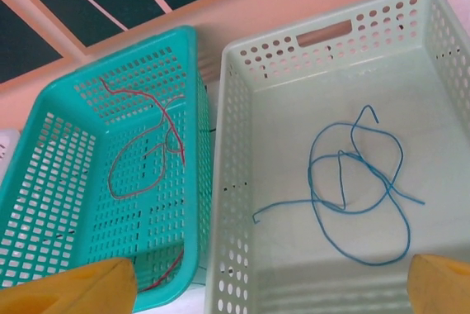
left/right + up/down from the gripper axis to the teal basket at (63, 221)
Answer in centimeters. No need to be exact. Go 27 centimeters left and 20 centimeters down.
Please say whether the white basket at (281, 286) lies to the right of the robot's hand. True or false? True.
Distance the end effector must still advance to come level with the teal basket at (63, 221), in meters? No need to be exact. 0.27 meters.
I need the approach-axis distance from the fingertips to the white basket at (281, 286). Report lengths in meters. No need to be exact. 0.16 meters.
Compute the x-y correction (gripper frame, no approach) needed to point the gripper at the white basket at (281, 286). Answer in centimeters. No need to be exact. Right: 1 centimeter, down: 19 centimeters.
